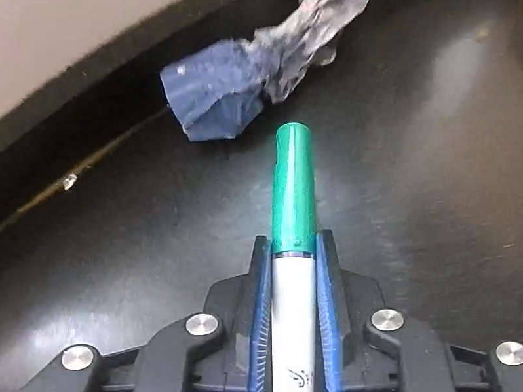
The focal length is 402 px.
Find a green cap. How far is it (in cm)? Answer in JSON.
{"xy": [292, 220], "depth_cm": 12.3}
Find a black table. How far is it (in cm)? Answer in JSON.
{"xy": [517, 180], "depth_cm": 15.6}
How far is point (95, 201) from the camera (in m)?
0.168
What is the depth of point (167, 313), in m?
0.141
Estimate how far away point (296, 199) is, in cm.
12.8
